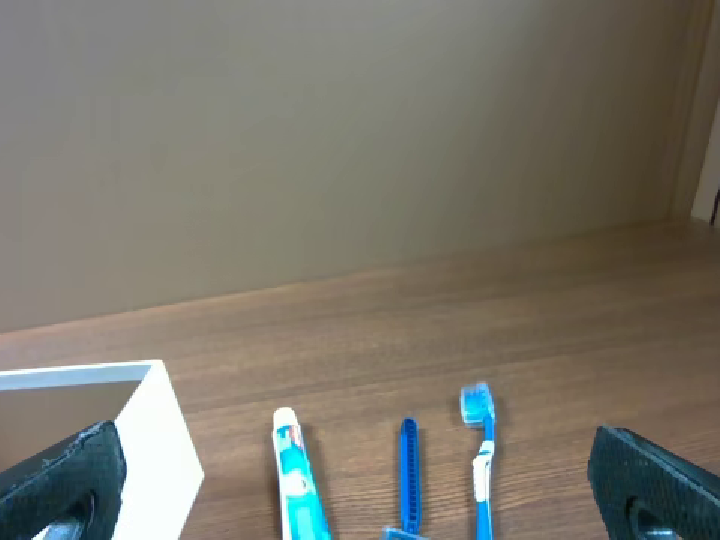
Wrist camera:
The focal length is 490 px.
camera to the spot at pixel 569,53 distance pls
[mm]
around 565 mm

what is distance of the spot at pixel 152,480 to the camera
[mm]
around 271 mm

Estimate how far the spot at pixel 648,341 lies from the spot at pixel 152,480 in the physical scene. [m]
around 0.408 m

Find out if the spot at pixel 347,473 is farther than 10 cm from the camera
yes

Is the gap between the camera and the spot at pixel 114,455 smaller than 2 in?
no

